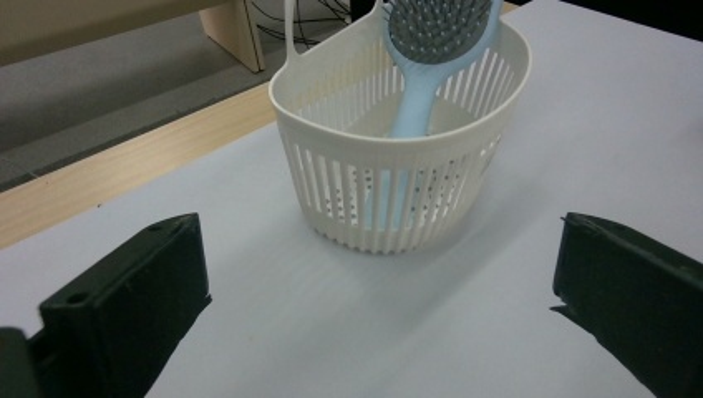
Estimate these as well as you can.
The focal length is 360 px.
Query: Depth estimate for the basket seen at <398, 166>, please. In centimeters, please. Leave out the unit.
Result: 16.8
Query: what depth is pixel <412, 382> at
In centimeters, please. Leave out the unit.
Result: 18.7
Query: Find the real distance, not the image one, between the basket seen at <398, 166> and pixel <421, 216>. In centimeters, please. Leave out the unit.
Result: 4.7
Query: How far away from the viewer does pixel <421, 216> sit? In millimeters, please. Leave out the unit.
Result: 203
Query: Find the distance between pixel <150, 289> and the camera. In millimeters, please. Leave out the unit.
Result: 67
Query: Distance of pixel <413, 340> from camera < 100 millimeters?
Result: No
